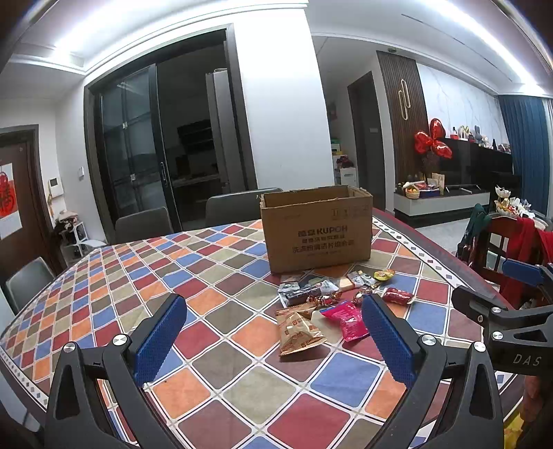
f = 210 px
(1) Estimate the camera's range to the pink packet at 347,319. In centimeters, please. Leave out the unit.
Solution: 27.6
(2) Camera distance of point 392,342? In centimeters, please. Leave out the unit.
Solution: 7.1
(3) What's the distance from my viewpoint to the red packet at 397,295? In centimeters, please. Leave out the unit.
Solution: 30.5
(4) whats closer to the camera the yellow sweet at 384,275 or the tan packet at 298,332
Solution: tan packet
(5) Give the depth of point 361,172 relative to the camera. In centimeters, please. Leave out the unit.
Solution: 339.5
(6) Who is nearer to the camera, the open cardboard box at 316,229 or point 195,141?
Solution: open cardboard box at 316,229
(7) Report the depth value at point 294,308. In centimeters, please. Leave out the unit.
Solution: 31.6
